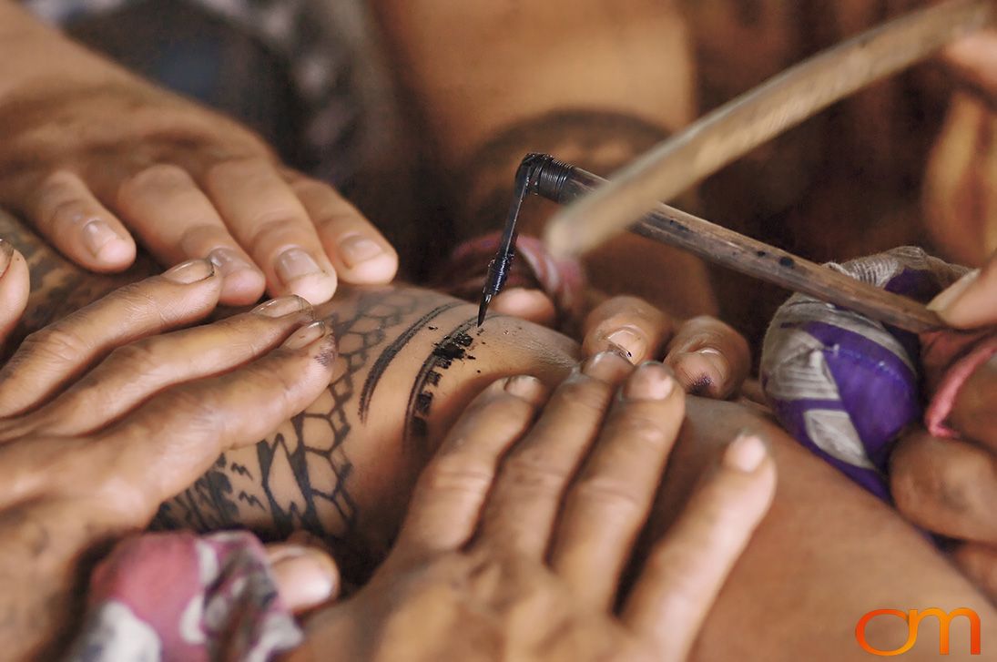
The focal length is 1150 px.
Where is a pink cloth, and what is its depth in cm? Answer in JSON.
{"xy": [520, 274], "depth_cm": 45.4}
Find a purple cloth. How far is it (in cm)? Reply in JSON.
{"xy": [851, 369], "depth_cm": 32.1}
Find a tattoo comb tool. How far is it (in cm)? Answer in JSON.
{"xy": [709, 249], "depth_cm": 33.5}
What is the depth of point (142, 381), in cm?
34.3
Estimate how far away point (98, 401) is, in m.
0.336
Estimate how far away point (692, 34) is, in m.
0.559
